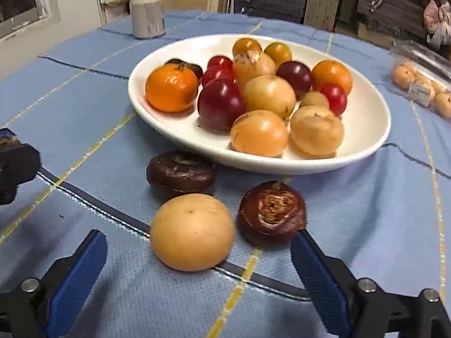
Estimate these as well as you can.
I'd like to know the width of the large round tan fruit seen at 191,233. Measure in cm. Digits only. 4.5
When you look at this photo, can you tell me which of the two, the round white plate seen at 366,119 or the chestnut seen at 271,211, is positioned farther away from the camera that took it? round white plate
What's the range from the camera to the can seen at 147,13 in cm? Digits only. 40.2
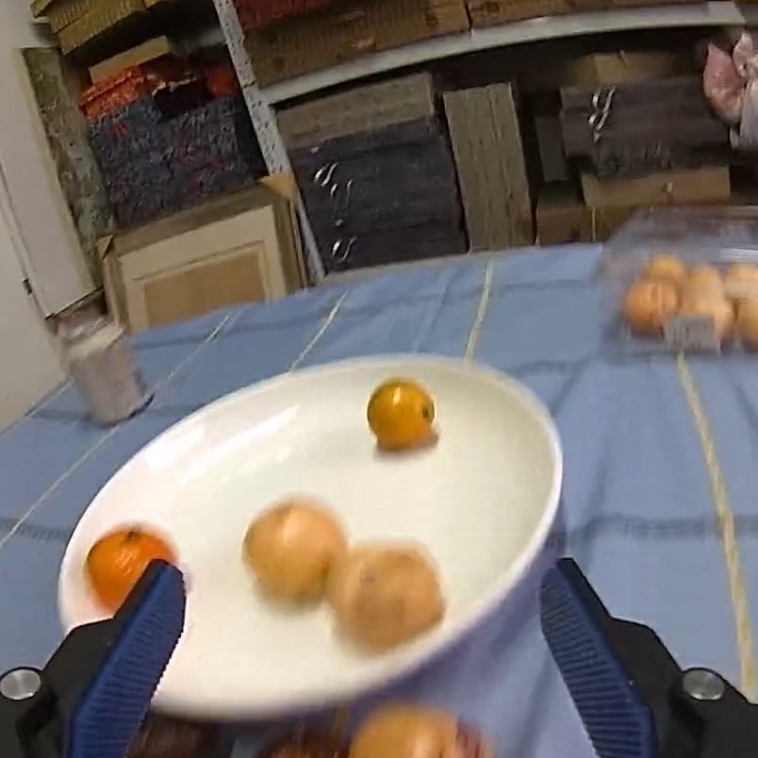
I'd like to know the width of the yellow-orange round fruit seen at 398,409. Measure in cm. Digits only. 3.9
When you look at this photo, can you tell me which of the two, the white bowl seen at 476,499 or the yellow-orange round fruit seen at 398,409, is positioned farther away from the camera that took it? yellow-orange round fruit
